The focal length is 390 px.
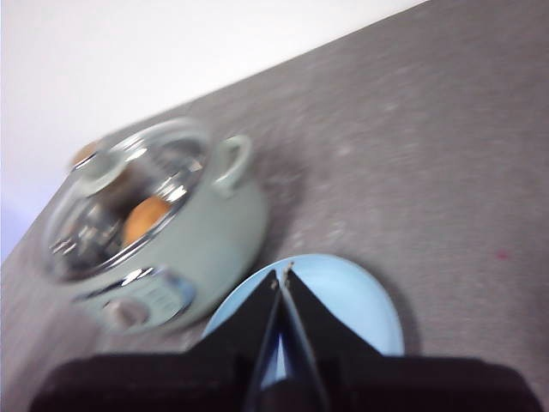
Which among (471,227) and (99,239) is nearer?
(471,227)

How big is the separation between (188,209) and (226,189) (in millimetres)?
47

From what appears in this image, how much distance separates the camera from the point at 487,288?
30.8cm

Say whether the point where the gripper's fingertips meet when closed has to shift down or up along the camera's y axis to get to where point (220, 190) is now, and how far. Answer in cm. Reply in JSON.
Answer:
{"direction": "up", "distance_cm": 4.0}

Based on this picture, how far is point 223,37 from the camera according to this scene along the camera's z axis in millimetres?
780

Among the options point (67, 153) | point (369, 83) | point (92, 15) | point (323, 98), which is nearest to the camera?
point (369, 83)

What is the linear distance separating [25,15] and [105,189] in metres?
0.662

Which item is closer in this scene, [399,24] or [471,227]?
[471,227]

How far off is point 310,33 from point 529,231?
0.567 meters

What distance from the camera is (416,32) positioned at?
23.94 inches

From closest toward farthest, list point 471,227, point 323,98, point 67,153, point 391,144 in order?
point 471,227 → point 391,144 → point 323,98 → point 67,153

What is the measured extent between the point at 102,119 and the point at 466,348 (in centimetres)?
100.9

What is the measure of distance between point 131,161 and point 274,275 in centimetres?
41.2

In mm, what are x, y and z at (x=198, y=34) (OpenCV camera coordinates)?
(-167, -343, 783)

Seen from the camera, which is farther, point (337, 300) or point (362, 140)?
point (362, 140)

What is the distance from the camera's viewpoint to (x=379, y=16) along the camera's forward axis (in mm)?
696

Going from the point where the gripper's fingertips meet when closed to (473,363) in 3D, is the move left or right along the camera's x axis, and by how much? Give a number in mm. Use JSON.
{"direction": "right", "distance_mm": 29}

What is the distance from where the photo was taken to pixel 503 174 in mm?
366

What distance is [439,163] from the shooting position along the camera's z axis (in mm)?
415

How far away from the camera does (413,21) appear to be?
635mm

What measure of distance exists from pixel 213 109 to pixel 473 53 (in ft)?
1.631

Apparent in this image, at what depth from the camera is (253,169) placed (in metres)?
0.588

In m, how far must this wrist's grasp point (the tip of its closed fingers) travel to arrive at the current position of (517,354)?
0.228

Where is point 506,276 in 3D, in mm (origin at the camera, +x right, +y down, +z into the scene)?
(178, 57, 307)

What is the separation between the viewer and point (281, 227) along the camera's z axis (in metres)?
0.474

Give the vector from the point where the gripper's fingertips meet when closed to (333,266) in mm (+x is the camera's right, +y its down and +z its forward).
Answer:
(51, 34, 243)

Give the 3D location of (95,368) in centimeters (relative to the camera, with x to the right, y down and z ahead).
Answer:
(-2.6, 2.3, 5.5)
